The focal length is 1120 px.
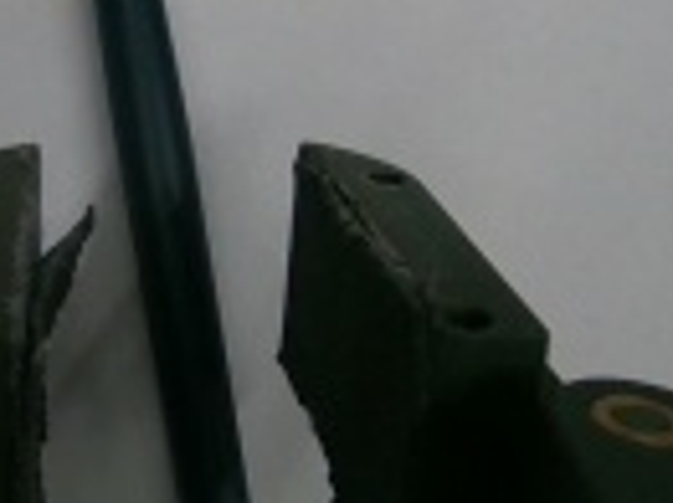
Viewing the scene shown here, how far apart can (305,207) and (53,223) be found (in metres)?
0.036

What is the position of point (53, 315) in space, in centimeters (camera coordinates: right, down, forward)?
(-3.0, 0.7, 11.5)

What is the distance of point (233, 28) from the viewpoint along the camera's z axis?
128 mm

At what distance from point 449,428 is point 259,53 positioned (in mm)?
64

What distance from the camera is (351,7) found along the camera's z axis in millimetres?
133

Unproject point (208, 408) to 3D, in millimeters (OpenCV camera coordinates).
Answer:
(-14, 16, 117)

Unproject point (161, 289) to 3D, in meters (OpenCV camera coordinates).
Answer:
(-0.018, 0.004, 0.116)

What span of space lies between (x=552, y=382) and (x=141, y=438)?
56mm

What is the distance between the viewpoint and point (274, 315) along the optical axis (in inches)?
4.99

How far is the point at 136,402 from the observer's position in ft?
0.395

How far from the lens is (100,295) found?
120mm

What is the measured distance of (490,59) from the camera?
0.138 m

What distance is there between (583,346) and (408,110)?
33mm

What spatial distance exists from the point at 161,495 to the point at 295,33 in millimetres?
54

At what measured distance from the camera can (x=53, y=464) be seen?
117 millimetres

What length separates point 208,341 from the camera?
118mm

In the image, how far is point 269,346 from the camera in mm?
126
